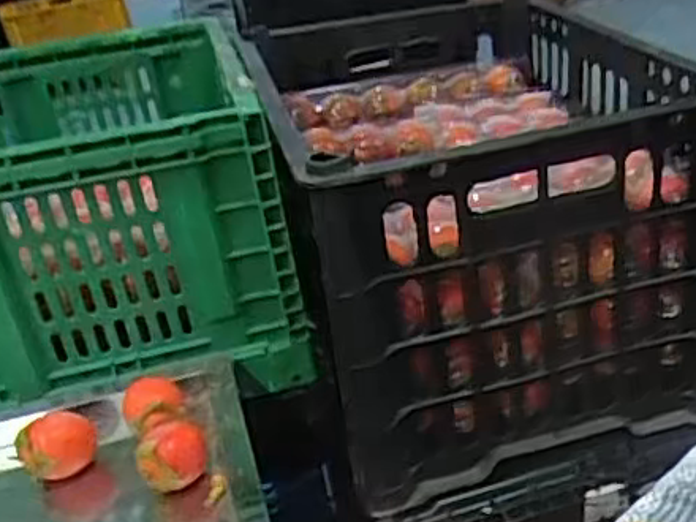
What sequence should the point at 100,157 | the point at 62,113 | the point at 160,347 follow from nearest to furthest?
1. the point at 100,157
2. the point at 160,347
3. the point at 62,113

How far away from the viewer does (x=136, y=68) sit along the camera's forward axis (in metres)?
0.970

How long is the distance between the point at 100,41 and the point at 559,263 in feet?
1.734

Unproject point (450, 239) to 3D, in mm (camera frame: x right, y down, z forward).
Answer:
(76, -15, 669)

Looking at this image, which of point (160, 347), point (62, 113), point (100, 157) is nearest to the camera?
point (100, 157)

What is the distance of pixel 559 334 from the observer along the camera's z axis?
0.703 meters

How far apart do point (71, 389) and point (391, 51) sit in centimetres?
53.5

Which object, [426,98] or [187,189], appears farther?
[426,98]

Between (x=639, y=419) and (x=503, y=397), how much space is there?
129 mm

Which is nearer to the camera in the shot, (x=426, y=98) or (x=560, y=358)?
(x=560, y=358)

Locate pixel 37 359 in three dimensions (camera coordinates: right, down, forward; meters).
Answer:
(-0.221, 0.072, 0.681)

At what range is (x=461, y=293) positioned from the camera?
659 mm

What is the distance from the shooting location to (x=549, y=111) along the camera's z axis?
0.927 m

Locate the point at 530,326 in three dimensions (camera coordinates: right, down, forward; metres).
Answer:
(0.142, 0.051, 0.691)

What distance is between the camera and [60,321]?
0.676 metres

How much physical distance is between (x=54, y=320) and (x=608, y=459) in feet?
1.466

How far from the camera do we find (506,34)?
1.092m

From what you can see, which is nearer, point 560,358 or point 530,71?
point 560,358

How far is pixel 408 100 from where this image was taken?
1.010 meters

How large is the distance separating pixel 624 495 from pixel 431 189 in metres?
0.291

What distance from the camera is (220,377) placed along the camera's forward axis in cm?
64.6

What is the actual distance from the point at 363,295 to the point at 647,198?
242 millimetres

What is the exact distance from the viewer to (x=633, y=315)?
715 mm
